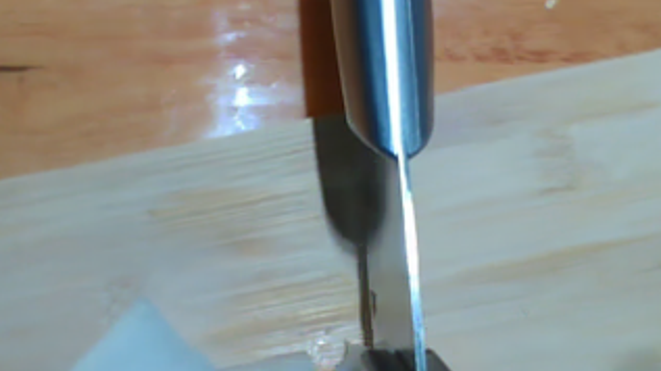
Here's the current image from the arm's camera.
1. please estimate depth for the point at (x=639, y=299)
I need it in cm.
About 28.1 cm
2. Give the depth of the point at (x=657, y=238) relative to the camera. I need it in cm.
About 28.4 cm
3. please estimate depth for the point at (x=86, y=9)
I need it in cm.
About 30.0 cm
